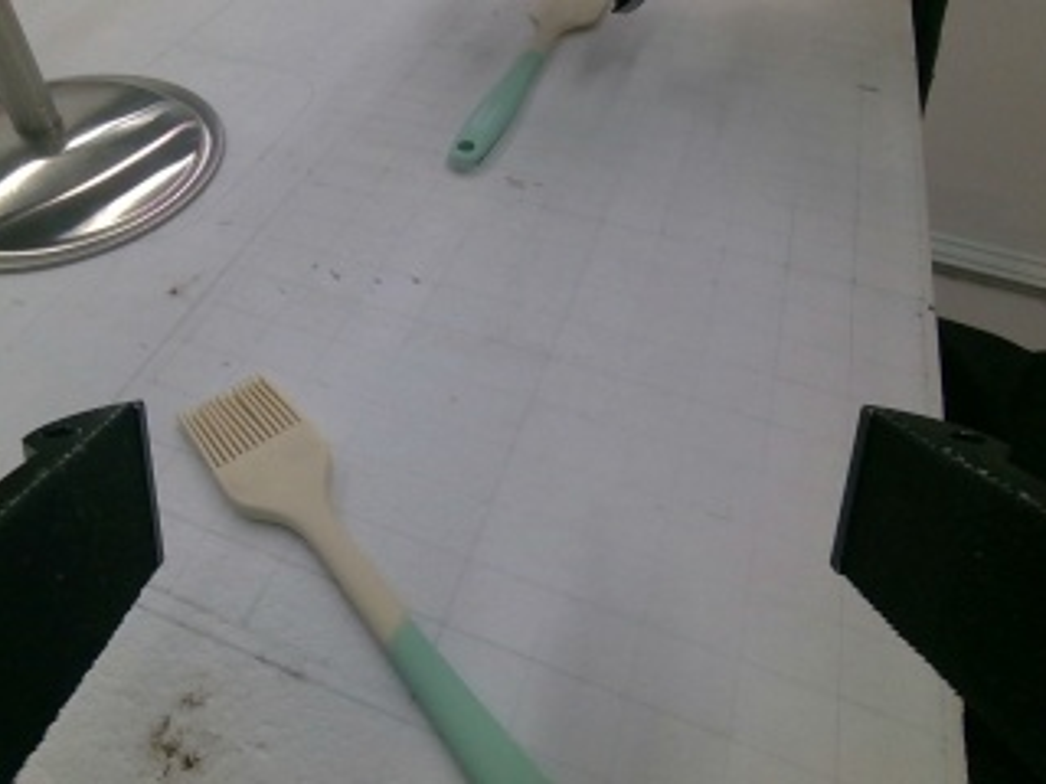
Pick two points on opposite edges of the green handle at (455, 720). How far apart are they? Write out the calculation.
Real size ≈ 1.2 cm
Edge pixels: (439, 734), (479, 700)
Apparent size = √((479 − 439)² + (734 − 700)²) = 52 px
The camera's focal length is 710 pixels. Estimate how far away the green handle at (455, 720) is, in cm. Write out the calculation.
Depth = focal length × real size ÷ apparent size = 710 × 1.2 ÷ 52 = 16.4 cm
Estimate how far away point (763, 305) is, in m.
0.255
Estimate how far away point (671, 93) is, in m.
0.349
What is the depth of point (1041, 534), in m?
0.068
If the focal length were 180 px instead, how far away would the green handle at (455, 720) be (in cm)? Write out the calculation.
Depth = focal length × real size ÷ apparent size = 180 × 1.2 ÷ 52 = 4.2 cm
